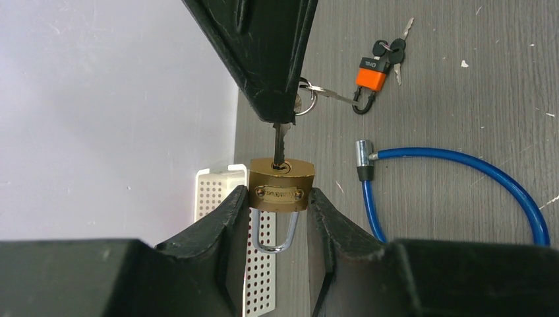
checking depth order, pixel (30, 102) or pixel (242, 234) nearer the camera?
That would be pixel (242, 234).
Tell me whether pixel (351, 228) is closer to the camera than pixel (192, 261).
No.
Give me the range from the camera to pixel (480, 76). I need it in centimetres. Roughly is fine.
Roughly 33 cm from the viewpoint.
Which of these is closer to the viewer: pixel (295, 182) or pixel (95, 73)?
That's pixel (295, 182).
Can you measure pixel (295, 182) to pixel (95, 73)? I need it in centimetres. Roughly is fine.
I get 60 cm.
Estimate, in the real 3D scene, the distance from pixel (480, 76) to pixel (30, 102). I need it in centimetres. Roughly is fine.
Best guess: 69 cm.
